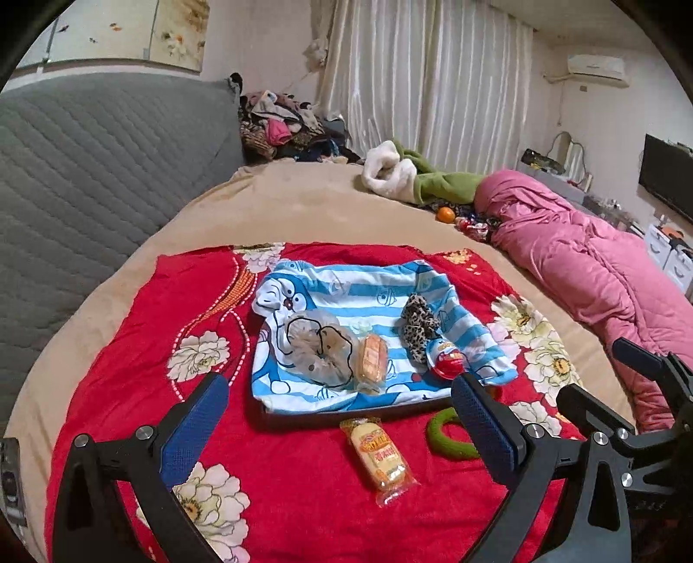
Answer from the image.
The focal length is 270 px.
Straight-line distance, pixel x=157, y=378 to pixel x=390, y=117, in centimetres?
Best guess: 260.2 centimetres.
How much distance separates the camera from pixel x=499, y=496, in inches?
7.8 inches.
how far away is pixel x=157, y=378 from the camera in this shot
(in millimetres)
I'd estimate 283 millimetres.
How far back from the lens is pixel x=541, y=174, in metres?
Roughly 2.012 metres from the viewpoint.
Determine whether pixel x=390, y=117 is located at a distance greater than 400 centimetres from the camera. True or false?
False.
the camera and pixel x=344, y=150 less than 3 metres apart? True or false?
True.
